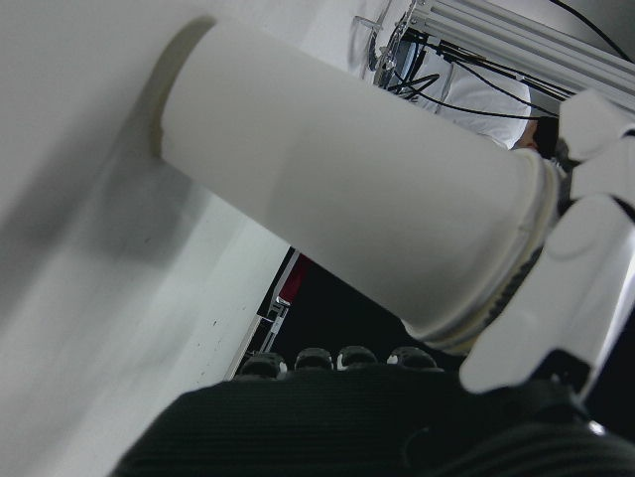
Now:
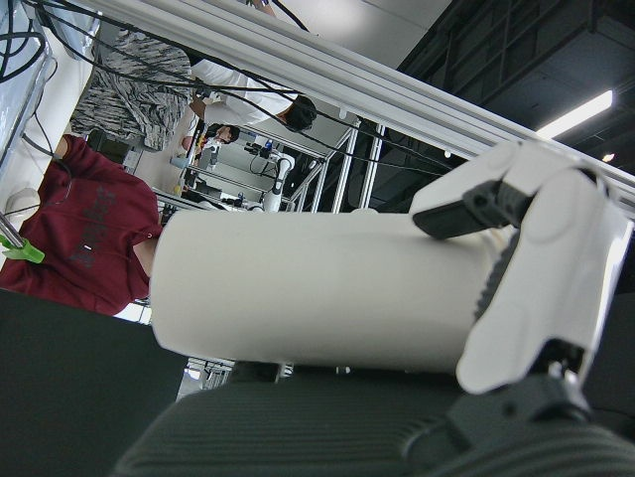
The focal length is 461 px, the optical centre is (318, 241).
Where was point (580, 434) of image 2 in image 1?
on the gripper
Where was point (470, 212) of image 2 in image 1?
moved
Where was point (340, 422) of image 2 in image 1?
on the gripper
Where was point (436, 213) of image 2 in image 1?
moved
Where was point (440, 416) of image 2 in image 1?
on the gripper
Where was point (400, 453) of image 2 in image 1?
on the gripper
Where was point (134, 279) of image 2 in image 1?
hidden
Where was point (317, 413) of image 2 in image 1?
on the gripper
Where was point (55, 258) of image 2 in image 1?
hidden
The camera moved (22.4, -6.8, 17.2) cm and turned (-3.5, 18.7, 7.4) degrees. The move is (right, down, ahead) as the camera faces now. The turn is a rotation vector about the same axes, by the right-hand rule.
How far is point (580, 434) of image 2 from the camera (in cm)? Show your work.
Same point in image 1: it moves with the camera, so can't triangulate
Depth by eye ≈ 7.6 cm
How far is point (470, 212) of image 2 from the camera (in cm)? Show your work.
Same point in image 1: it moved, so can't triangulate
Depth by eye ≈ 12.2 cm
